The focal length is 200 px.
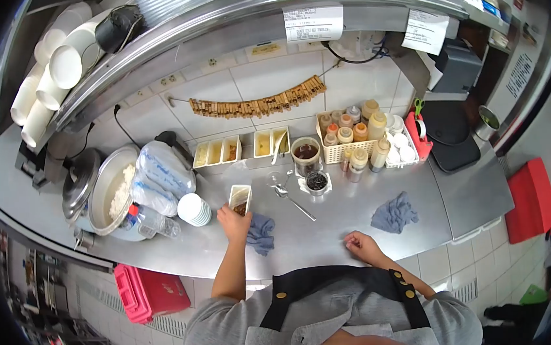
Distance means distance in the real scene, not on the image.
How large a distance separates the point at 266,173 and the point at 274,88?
13.45 inches

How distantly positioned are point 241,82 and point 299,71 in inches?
7.80

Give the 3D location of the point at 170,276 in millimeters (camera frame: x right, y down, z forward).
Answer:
(-814, 796, 1239)

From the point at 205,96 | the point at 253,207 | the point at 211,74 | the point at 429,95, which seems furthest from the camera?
the point at 253,207

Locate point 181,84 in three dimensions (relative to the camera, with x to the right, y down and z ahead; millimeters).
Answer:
(-334, -304, 604)

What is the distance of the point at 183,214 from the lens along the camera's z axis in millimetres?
703

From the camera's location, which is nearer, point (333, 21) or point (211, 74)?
point (333, 21)

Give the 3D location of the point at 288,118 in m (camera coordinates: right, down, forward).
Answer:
(0.054, -0.229, 0.829)

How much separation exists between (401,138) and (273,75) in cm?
59.3

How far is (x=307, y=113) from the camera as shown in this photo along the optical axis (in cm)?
81.8

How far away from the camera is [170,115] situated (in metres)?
0.76

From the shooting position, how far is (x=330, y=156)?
0.75 meters

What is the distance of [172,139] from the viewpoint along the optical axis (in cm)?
76.1

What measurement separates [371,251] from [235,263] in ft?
1.24

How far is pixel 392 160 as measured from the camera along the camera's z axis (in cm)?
71.5

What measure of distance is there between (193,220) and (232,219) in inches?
7.56

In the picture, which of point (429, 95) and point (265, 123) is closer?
point (429, 95)

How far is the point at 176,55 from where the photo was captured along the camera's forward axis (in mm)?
226

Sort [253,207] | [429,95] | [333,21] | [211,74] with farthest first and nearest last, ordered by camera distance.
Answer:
[253,207] > [211,74] > [429,95] > [333,21]

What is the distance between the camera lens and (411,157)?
0.70 metres

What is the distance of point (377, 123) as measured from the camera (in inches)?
24.13

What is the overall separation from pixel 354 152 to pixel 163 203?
28.30 inches

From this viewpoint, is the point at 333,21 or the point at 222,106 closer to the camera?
the point at 333,21
